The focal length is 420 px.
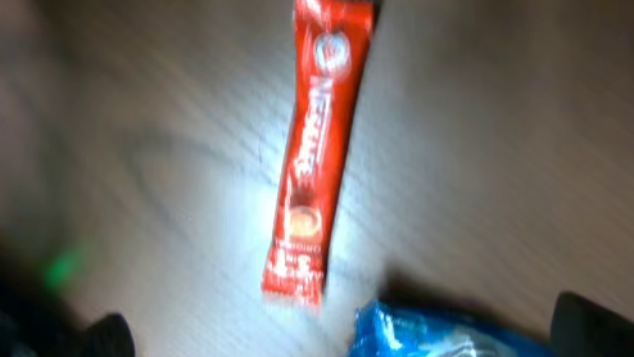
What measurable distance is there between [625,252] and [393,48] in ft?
0.44

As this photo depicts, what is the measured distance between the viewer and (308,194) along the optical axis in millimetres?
202

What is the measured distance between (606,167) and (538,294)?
0.07 m

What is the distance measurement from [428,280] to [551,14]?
13.0 cm

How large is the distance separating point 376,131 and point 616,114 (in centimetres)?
9.6

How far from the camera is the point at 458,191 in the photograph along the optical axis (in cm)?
19.0

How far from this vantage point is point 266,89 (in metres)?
0.20

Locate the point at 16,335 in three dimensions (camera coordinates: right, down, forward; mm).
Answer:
(-217, 114, 303)

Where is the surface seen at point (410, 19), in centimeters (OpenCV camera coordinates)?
(3.8, -6.5, 17.1)

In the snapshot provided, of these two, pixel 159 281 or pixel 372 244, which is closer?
pixel 372 244

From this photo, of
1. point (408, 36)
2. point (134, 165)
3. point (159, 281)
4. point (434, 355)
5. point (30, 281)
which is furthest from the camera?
point (30, 281)

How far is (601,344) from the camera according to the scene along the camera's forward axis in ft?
0.24

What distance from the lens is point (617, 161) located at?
0.17m

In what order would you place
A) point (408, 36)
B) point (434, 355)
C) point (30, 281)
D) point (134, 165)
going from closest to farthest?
point (408, 36) < point (434, 355) < point (134, 165) < point (30, 281)

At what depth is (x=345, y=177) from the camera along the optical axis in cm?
20.4

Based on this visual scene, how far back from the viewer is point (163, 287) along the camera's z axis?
26.5 cm

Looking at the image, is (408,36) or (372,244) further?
(372,244)

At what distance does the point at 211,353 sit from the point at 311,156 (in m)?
0.16

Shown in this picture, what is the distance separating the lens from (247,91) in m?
0.20

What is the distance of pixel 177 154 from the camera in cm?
22.7

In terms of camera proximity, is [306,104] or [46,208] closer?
[306,104]

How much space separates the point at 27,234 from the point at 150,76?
0.16 meters

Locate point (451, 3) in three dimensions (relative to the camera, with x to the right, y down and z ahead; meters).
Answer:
(0.053, -0.070, 0.165)
